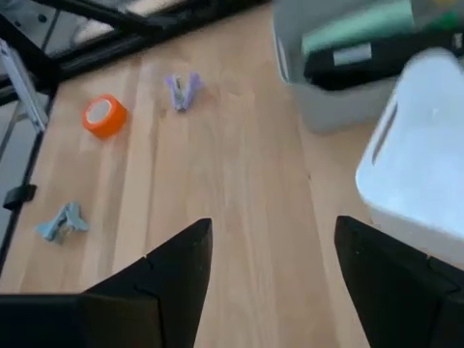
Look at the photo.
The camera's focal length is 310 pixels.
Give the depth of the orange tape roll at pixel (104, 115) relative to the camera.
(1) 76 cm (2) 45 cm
2
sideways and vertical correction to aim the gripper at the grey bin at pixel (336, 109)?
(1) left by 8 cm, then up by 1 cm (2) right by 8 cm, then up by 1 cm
2
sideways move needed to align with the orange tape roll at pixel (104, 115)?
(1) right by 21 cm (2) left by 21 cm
2
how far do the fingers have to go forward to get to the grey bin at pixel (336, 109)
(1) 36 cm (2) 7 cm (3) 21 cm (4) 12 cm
3
